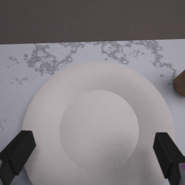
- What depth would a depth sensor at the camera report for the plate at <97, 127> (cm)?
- roughly 15.1 centimetres
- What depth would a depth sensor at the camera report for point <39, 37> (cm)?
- roughly 46.8 centimetres
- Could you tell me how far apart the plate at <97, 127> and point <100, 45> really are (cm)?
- roughly 11.6 centimetres
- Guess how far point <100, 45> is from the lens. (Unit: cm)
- roughly 19.7 centimetres
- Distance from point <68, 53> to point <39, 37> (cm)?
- roughly 33.5 centimetres
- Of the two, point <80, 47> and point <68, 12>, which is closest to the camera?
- point <80, 47>
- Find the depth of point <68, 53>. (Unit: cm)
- roughly 19.3 centimetres
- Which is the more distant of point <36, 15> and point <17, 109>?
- point <36, 15>
